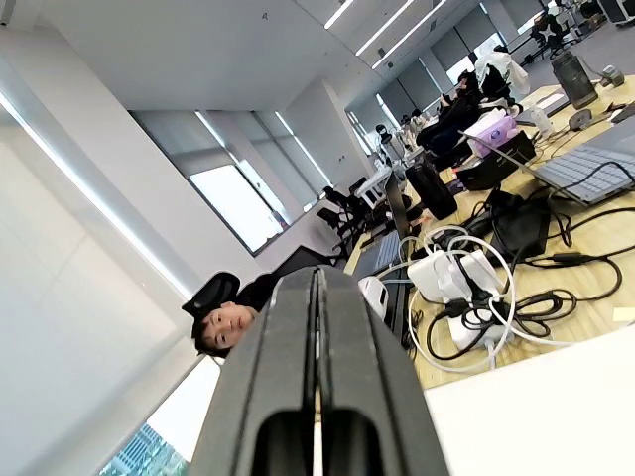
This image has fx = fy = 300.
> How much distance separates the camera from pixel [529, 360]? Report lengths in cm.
Approximately 37.3 centimetres.
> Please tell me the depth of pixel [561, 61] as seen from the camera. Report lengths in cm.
Looks like 103.4 centimetres.
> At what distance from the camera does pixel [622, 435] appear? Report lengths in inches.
Approximately 9.8 inches.
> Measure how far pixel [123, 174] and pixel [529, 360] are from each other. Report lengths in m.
Approximately 1.873 metres.
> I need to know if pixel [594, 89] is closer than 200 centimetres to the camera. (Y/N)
Y.
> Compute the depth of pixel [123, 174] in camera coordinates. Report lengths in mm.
It's roughly 1604 millimetres from the lens.
